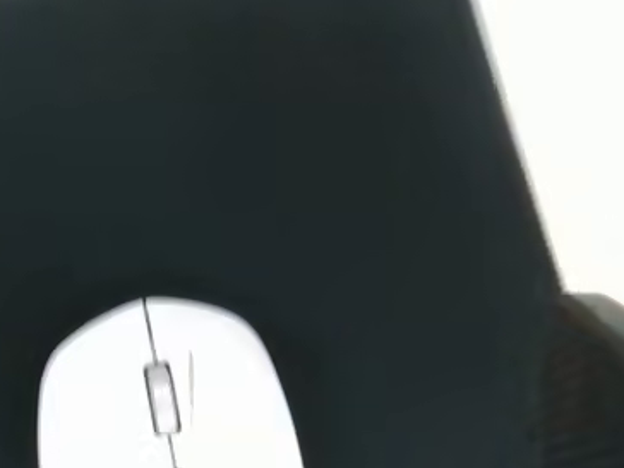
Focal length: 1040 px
From where the picture was taken, the mouse is about 22.9 cm away.
The arm's lateral step to align the jaws with the mouse is 0.6 cm to the left.
